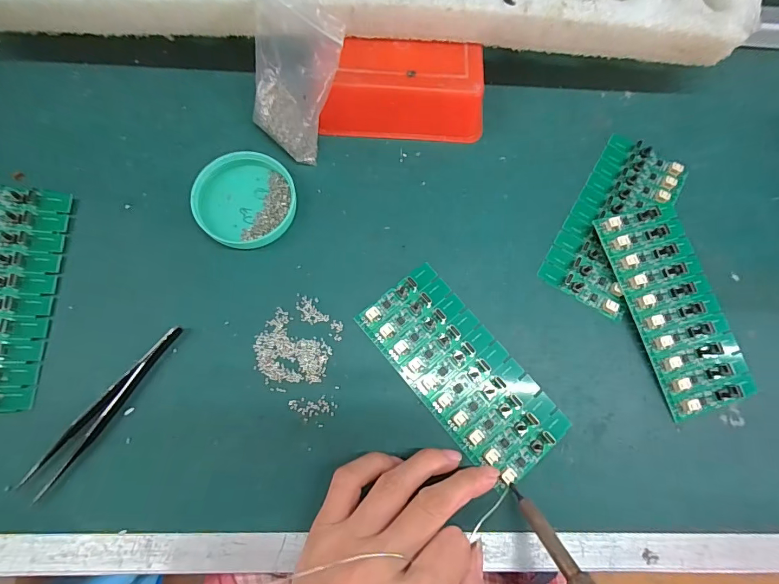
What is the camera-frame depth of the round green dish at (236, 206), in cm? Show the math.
Edges: (189, 200), (297, 200)
Real size across the line of sight ~ 7.3 cm
Apparent size = 297 - 189 = 108 px
Focal length ~ 400 px
Depth = focal length * real size / apparent size = 400 * 7.3 / 108 = 27.0 cm
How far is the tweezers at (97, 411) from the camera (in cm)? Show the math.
Edges: (170, 329), (35, 474)
Real size across the line of sight ~ 11.7 cm
Apparent size = sqrt((170 - 35)**2 + (474 - 329)**2) = 198 px
Depth = focal length * real size / apparent size = 400 * 11.7 / 198 = 23.6 cm
